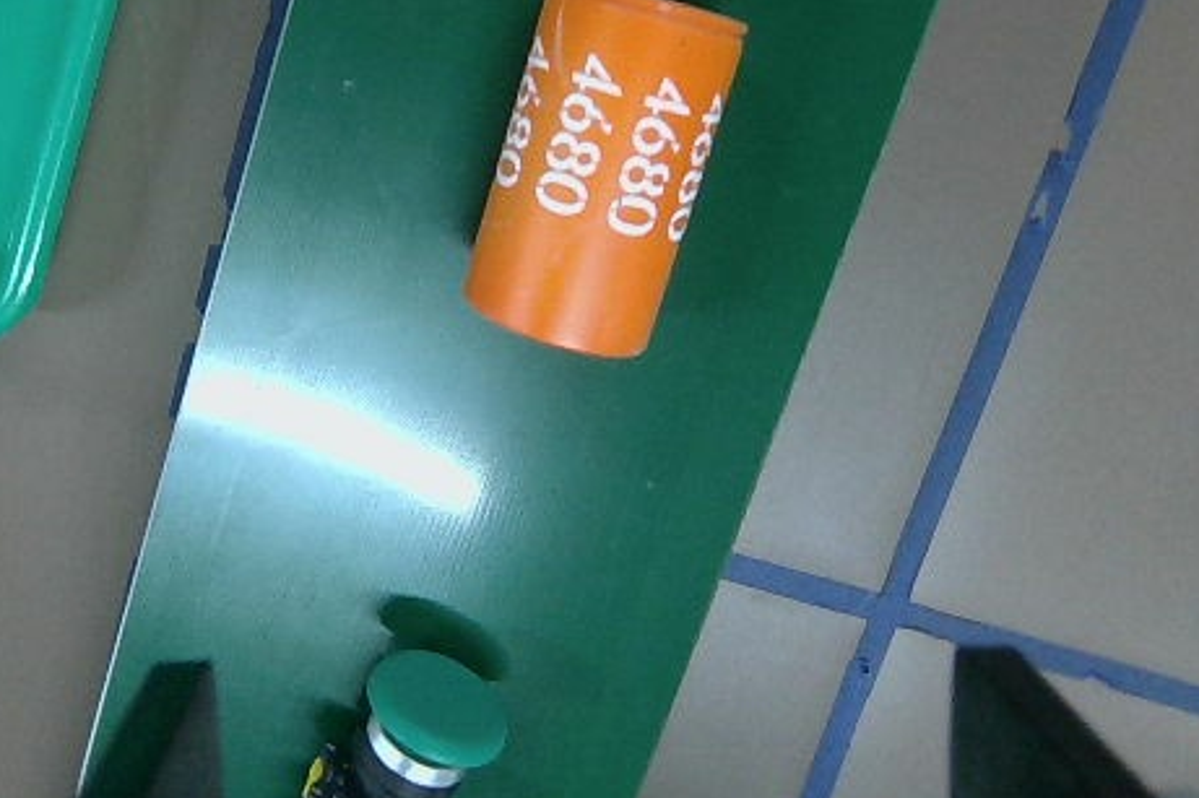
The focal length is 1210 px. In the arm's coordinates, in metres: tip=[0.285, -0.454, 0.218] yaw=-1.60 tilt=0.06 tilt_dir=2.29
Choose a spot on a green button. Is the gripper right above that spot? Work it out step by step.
Green button: at (438, 710)
Going straight down, the gripper lands at: (561, 375)
Error right in the image: about -0.033 m
Error up in the image: about -0.087 m
Image right, in the arm's axes = (cos(yaw), sin(yaw)) = (cos(-1.60), sin(-1.60)) = (-0.029, -1.000)
Image up, in the arm's axes = (-sin(yaw), cos(yaw)) = (1.000, -0.029)
Move = error right * image right + error up * image up = -0.033 * (-0.029, -1.000) + (-0.087) * (1.000, -0.029) = (-0.086, 0.036) m
Goal = tip + move = (0.285, -0.454) + (-0.086, 0.036) = (0.199, -0.418) m
Length of the move = sqrt((-0.086)^2 + 0.036^2) = 0.093 m
Lined up (within 0.02 m)? 0.093 >= 0.02, so no
